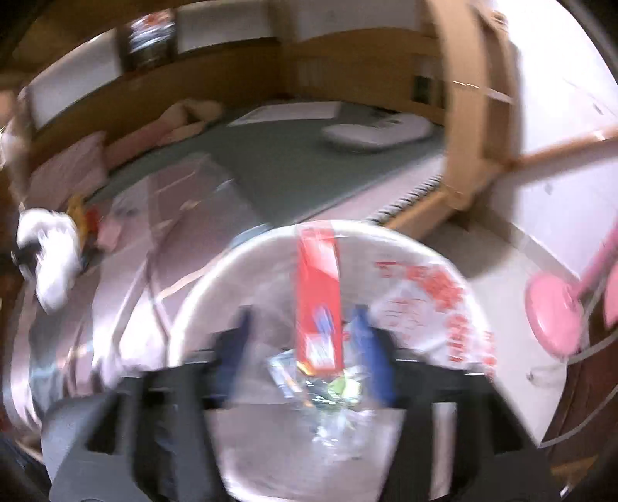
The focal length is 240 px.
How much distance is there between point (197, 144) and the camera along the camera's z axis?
2.749 ft

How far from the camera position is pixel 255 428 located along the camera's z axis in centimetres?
18.5

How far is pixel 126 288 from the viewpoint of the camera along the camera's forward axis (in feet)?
1.009

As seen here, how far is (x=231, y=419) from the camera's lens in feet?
0.603

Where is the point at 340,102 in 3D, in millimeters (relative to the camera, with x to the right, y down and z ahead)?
(194, -830, 1138)

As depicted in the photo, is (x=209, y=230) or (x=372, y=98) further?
(x=372, y=98)

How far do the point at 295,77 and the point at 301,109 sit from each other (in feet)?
1.811

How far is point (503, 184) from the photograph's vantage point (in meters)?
0.711

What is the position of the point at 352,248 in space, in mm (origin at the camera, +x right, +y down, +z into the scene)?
(49, -3, 248)

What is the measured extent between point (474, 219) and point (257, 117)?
114.8 cm

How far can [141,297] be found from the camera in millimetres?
294

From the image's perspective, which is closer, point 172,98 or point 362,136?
point 362,136

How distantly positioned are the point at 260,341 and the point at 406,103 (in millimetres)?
1120

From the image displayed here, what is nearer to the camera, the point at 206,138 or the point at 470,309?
the point at 470,309

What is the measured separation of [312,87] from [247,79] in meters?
0.468

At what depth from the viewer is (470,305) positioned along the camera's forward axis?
0.182 metres

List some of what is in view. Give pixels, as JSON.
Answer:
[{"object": "translucent plastic bag", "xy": [335, 424]}, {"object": "red carton", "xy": [319, 301]}]

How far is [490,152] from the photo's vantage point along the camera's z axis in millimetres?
586
